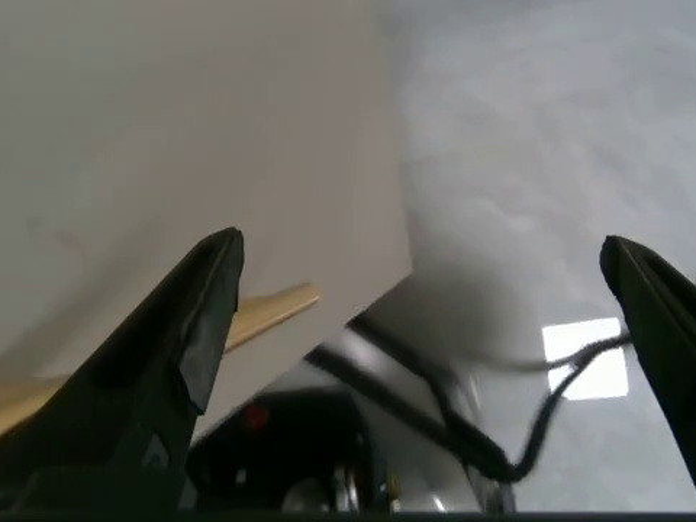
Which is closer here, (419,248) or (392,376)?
(392,376)

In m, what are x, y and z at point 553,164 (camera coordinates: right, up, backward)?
(0.299, 0.141, -0.668)

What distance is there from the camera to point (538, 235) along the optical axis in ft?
2.234

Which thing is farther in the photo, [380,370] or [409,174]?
[409,174]

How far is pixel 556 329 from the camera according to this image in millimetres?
683

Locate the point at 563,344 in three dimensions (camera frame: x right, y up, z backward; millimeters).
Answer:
(321, -125, -682)

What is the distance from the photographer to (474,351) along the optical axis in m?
0.723

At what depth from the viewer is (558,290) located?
0.676 metres

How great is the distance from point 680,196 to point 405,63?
0.444 m

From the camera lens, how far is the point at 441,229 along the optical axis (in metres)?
0.723

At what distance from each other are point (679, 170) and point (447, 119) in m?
0.336

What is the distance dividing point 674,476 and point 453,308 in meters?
0.397

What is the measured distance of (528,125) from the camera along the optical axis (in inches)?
26.57

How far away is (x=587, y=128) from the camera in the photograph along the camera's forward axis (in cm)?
65.3

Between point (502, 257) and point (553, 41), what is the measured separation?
32.1 cm

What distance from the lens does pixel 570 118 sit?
2.159 feet
